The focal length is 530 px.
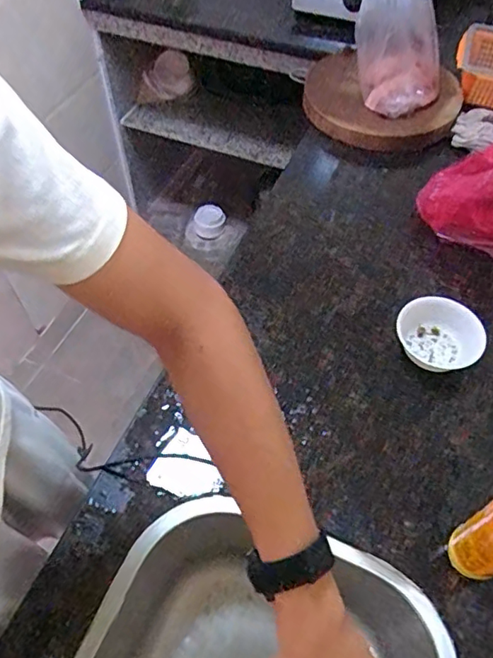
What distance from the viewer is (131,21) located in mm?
1433

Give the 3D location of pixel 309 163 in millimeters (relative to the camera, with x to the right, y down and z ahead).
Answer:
(186, -491, 1554)

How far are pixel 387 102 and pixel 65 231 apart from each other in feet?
3.425

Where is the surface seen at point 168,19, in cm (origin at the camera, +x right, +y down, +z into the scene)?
(-21.0, -83.8, 141.3)

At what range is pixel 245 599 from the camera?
2.484 ft

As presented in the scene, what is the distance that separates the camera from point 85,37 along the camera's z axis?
1.505m

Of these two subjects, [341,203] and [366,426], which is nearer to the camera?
[366,426]

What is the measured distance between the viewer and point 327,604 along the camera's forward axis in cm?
38.9

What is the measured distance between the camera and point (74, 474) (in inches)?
30.87

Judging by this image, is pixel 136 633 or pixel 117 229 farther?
pixel 136 633

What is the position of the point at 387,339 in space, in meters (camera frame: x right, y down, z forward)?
(0.207, 0.014, 0.778)

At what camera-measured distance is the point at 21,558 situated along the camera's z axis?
63.1 centimetres

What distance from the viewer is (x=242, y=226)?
72.75 inches

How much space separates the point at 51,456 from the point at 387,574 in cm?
44.1

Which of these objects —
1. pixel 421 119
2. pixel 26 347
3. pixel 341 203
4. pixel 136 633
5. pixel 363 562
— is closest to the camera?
pixel 363 562

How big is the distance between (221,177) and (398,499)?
1.426 meters

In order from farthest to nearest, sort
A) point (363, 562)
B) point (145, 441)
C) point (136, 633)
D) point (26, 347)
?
point (26, 347), point (136, 633), point (145, 441), point (363, 562)

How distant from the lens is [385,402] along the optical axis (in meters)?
0.714

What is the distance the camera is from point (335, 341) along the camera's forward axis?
0.801 m

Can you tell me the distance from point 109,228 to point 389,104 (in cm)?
101.2

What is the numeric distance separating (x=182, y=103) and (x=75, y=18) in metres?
0.406

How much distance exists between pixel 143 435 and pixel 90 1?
4.403 feet

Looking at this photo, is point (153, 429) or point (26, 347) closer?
point (153, 429)
